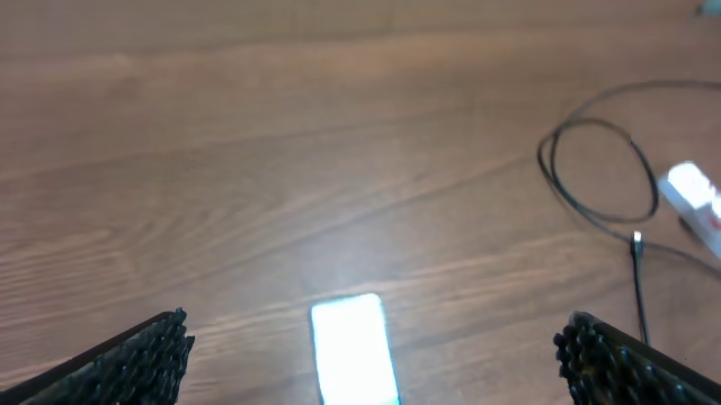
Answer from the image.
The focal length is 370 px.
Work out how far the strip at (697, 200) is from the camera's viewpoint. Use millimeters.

Around 500 millimeters.

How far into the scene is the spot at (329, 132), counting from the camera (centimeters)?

About 48.4 centimeters.

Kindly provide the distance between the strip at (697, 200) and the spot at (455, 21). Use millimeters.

Just about 440 millimeters.

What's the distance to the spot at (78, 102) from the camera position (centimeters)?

I'd estimate 44.4 centimeters.

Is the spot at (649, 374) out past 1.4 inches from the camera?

yep

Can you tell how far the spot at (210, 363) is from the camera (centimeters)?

35.1 centimeters or so.

